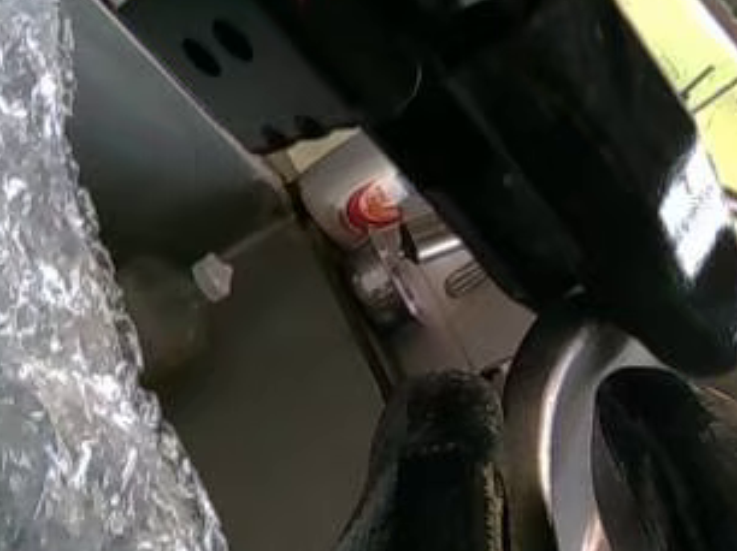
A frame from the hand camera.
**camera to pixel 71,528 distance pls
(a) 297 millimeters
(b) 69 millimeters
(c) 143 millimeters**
(c)

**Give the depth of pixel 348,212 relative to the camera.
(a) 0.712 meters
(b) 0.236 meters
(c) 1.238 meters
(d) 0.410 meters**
(a)

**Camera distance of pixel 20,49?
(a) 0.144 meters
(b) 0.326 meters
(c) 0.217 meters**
(c)

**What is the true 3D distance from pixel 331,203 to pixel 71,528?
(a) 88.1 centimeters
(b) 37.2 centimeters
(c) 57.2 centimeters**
(c)

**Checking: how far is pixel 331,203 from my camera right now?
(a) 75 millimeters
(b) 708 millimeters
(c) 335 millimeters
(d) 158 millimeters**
(b)

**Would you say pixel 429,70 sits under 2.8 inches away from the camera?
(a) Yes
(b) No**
(b)

